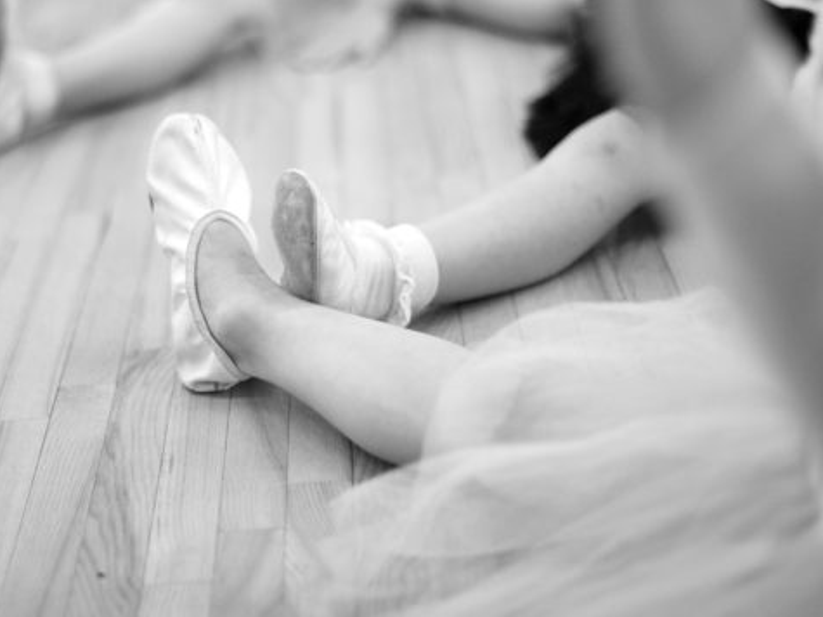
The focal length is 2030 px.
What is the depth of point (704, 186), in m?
0.91
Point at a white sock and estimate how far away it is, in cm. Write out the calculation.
Location: (418, 264)
Opposite edges: (406, 226), (430, 302)
Size in pixels = √((430 − 406)² + (302 − 226)²) = 80 px
True size ≈ 5.2 cm
Distance = focal length × true size ÷ size in pixels = 2030 × 5.2 ÷ 80 = 131.9 cm
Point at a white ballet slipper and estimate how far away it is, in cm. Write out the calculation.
Location: (179, 227)
Opposite edges: (189, 116), (200, 390)
Size in pixels = √((200 − 189)² + (390 − 116)²) = 274 px
True size ≈ 17.8 cm
Distance = focal length × true size ÷ size in pixels = 2030 × 17.8 ÷ 274 = 131.9 cm
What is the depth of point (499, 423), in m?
1.12
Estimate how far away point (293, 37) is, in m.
1.82
